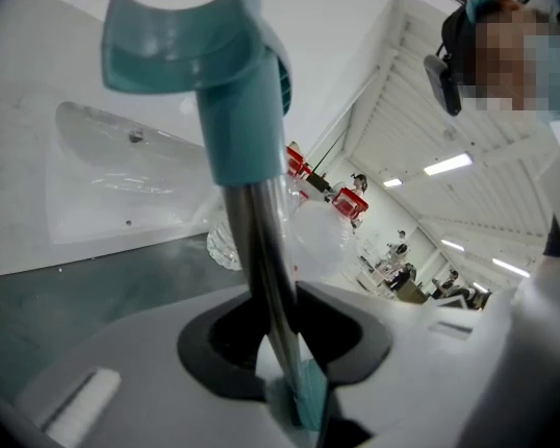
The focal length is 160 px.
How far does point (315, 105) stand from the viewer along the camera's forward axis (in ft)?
3.438

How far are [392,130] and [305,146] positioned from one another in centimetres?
272.1

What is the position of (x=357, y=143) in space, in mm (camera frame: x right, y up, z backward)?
(2560, 2576, -4421)

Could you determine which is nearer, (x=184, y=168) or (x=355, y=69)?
(x=184, y=168)

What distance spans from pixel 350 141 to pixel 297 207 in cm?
494.1

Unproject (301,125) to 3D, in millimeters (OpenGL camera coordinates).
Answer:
(180, 796, -1122)

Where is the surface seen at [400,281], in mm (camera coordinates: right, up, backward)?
(3959, -1993, -4418)

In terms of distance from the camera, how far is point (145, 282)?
1.197 ft

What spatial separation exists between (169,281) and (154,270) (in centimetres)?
6.0

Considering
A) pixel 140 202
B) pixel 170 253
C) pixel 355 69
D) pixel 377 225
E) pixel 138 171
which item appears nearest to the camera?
pixel 138 171

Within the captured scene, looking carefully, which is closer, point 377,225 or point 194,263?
point 194,263

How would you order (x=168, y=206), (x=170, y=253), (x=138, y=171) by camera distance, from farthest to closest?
(x=170, y=253) > (x=168, y=206) > (x=138, y=171)

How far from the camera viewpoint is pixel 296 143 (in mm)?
1265

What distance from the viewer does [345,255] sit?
0.495 metres

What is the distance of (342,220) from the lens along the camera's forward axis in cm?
52.4

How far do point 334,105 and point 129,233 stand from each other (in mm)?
1899

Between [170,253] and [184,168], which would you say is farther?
[170,253]

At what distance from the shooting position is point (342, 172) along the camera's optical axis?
5.531m

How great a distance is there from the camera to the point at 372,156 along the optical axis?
4481 mm

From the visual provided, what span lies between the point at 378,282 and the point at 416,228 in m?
3.908

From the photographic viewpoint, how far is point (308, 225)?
0.527m

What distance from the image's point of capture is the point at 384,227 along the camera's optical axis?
5434mm

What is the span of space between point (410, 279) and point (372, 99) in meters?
4.952
